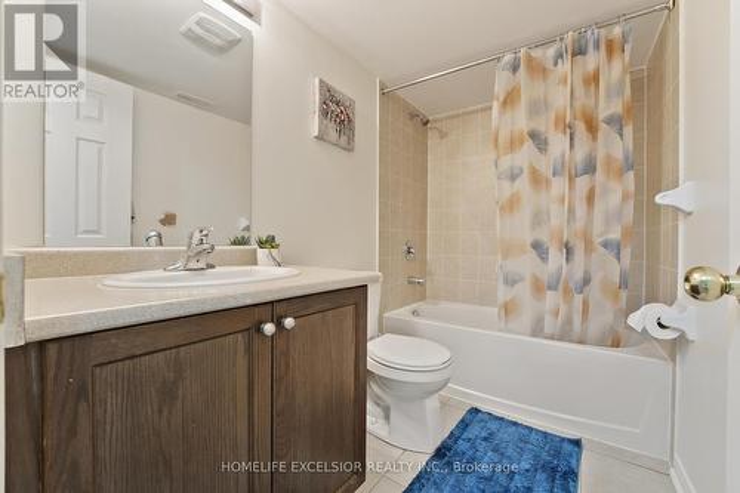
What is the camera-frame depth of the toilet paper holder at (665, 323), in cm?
118.0
